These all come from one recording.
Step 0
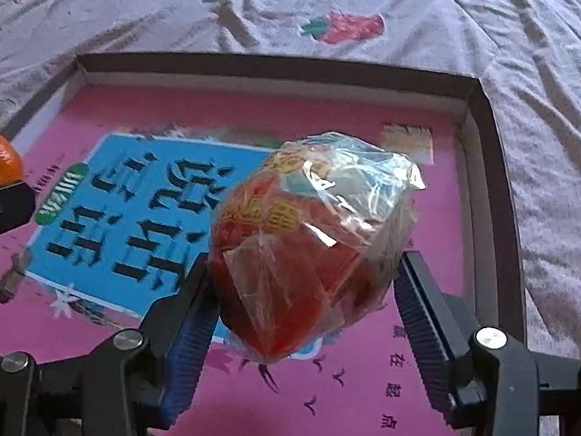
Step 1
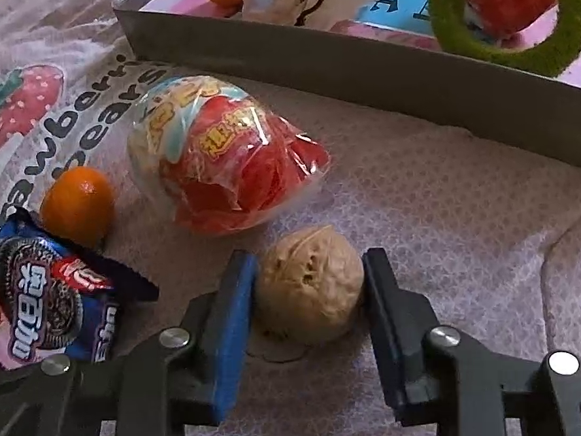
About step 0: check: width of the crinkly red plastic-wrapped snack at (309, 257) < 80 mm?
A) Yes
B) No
A

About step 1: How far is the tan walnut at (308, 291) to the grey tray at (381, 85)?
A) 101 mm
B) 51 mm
A

